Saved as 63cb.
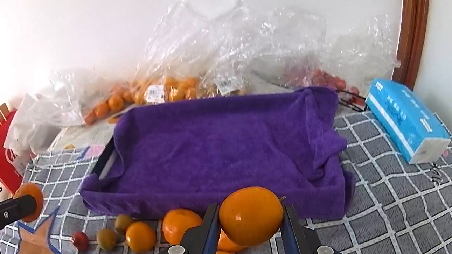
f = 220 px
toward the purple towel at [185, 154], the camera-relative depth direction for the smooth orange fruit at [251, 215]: farther
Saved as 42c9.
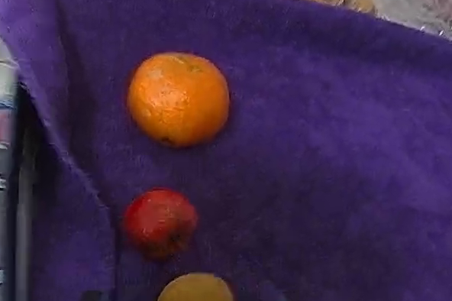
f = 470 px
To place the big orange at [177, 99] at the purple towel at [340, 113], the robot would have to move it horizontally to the right in the image.
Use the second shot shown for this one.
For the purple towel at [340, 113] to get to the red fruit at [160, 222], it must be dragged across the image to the left.
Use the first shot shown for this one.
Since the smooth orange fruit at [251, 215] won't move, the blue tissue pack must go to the left in the image to meet it.
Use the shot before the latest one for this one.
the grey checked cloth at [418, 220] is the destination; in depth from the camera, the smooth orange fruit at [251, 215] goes farther
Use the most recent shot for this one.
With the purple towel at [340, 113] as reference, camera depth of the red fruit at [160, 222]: closer.
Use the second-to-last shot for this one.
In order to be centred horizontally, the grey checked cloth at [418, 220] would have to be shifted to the left.
